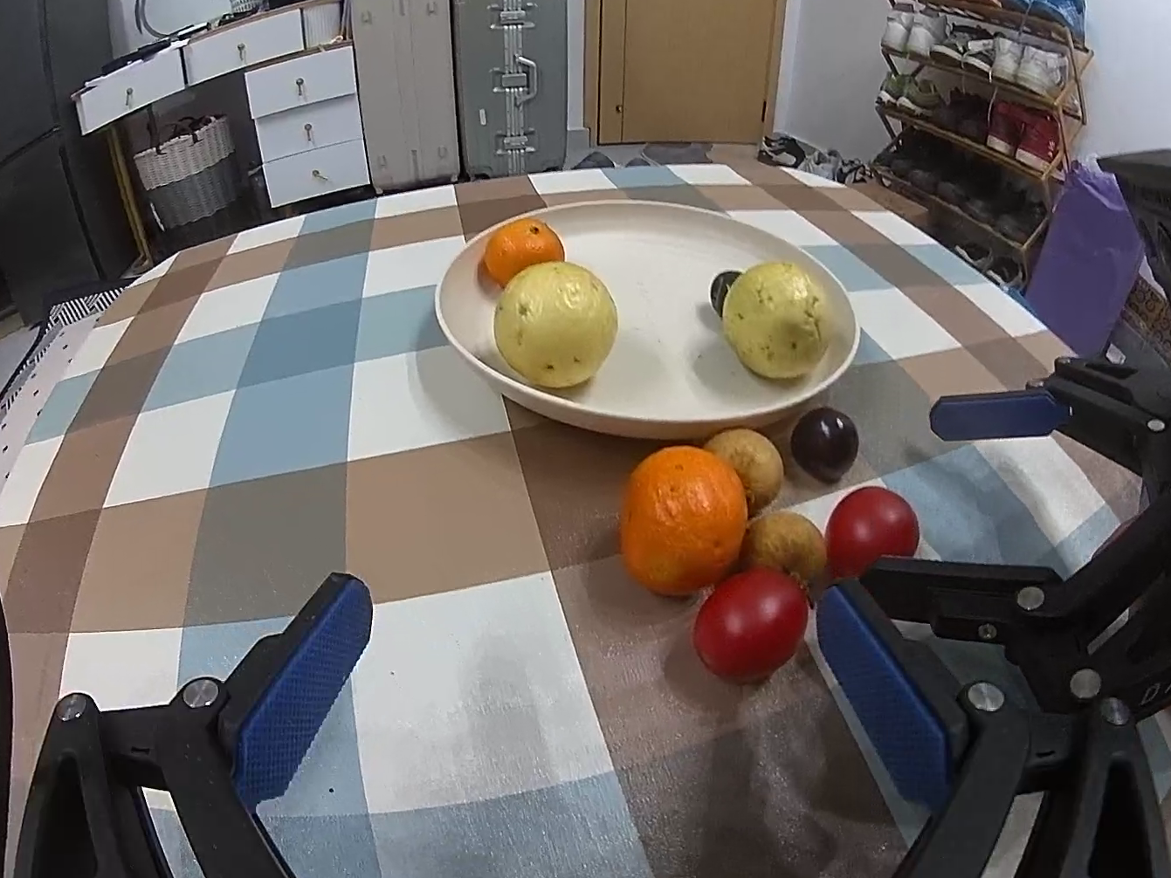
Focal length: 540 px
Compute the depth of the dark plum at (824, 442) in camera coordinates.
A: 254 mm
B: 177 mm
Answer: B
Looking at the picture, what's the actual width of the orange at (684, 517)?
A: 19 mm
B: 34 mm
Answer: B
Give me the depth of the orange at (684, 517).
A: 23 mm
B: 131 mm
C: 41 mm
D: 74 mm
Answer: B
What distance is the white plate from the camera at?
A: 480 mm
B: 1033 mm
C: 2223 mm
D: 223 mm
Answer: D
